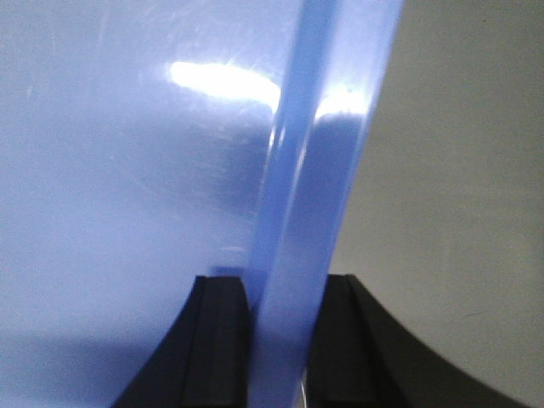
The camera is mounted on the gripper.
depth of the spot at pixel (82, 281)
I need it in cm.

around 13.5 cm

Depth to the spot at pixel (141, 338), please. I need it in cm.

around 14.2 cm

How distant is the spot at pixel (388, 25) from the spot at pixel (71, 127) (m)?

around 0.093 m

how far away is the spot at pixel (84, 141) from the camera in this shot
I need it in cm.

around 12.7 cm

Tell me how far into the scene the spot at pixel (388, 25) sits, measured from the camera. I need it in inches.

around 3.5 in

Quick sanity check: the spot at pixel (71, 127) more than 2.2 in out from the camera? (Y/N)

Y

